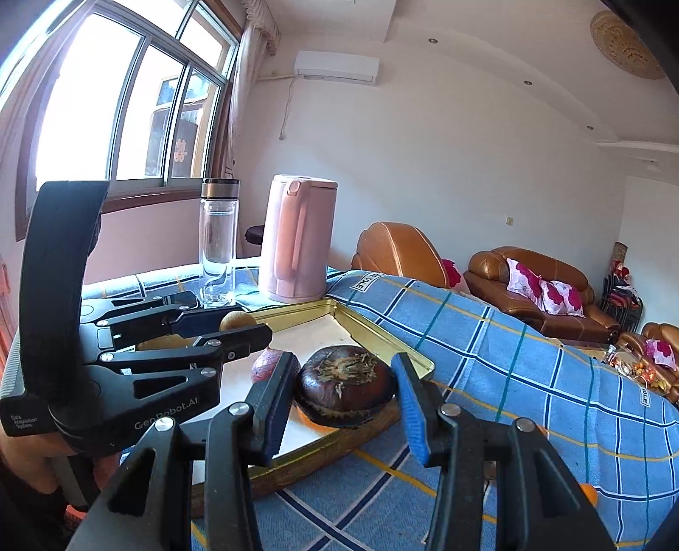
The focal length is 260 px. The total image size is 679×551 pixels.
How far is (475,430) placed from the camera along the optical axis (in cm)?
6.3

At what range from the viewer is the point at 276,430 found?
0.077 metres

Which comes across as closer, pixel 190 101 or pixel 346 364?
pixel 346 364

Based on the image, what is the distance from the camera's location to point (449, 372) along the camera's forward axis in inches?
13.23

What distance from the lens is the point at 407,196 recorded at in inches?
93.49

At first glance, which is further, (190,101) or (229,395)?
(190,101)

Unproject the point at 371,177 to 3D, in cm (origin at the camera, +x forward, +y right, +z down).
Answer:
(232.1, 27.8, -109.8)

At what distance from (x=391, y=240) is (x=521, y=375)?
1159 millimetres

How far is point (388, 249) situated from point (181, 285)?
1.159 meters

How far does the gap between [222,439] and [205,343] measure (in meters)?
0.080

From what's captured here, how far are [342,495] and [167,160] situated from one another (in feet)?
6.245

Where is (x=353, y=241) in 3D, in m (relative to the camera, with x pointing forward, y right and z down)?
(2.552, 0.107, -0.500)

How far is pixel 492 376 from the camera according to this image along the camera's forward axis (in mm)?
319

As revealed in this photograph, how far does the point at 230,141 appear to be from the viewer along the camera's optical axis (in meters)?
1.838

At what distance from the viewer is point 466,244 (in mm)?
2510

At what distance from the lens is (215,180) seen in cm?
33.0

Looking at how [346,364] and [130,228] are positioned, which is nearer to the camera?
[346,364]

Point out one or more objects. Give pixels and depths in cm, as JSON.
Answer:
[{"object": "dark brown flattened fruit", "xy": [346, 383], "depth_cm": 9.6}]
